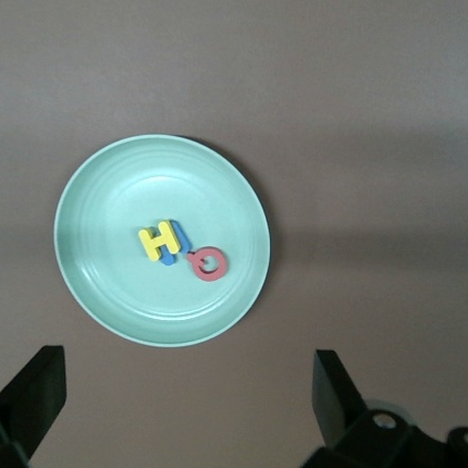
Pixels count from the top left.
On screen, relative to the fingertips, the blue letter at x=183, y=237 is higher.
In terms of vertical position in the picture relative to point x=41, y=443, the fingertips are further up.
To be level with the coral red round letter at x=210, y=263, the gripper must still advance 24 cm.
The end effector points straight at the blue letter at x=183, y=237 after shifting 2 cm to the left and 2 cm up.
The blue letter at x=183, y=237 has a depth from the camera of 39 cm.
